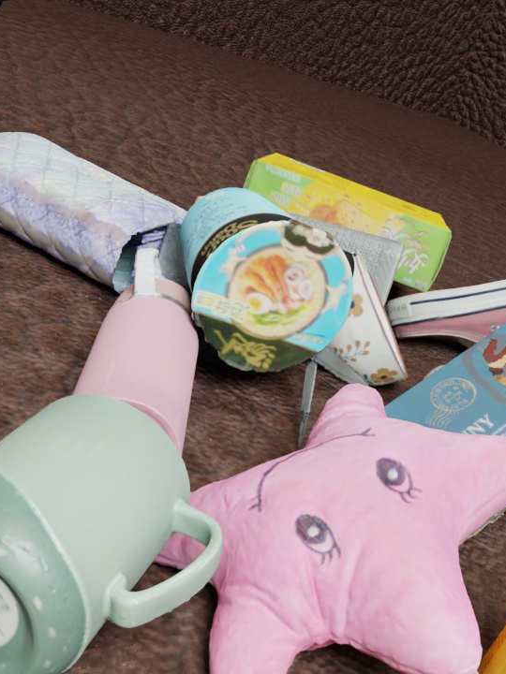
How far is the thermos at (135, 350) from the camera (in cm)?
52.3
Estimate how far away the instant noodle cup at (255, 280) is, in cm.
60.9
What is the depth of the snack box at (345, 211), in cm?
91.5
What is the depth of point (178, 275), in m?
0.664
